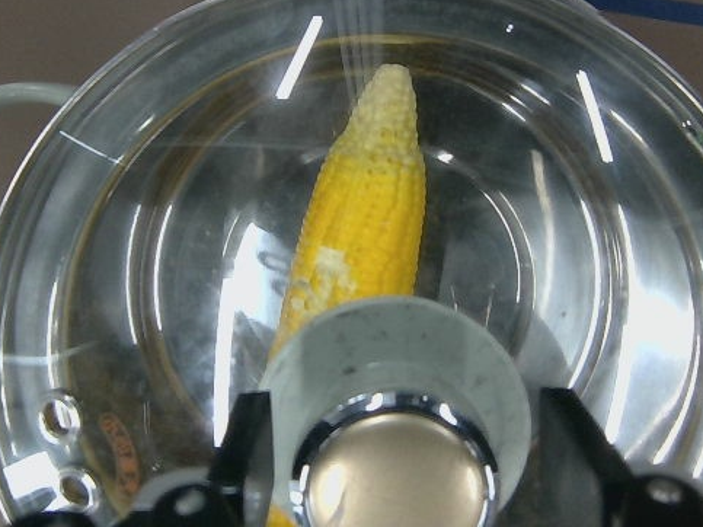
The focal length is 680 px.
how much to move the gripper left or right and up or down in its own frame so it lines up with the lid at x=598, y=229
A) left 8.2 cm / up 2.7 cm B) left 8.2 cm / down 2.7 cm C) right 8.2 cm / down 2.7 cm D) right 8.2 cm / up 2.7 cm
D
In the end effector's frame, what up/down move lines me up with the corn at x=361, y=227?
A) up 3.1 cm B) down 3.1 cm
A
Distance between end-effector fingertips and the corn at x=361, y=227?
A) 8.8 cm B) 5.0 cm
A
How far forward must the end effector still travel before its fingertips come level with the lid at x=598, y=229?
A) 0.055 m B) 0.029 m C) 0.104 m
C
